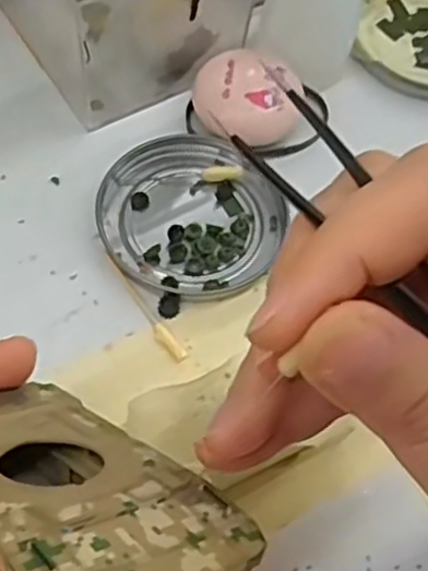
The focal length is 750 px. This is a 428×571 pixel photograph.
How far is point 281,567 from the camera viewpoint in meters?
0.26

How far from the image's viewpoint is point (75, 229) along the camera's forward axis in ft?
1.03

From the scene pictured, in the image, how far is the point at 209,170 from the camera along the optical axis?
0.33 m

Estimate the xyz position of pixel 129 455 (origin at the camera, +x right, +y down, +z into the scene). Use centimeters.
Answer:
(-2.0, 4.1, 17.4)

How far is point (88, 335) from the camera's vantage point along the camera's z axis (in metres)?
0.29

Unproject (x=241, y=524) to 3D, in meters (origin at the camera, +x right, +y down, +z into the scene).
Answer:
(0.006, 0.049, 0.151)

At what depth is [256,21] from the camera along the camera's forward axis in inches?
14.09

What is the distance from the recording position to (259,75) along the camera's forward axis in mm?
335

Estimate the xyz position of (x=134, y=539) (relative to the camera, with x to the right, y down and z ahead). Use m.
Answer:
(-0.015, 0.050, 0.141)

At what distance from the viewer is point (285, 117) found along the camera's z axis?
334mm

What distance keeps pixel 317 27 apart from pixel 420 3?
3.65 inches

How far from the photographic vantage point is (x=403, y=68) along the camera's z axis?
380 mm

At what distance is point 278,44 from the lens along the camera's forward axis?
357mm
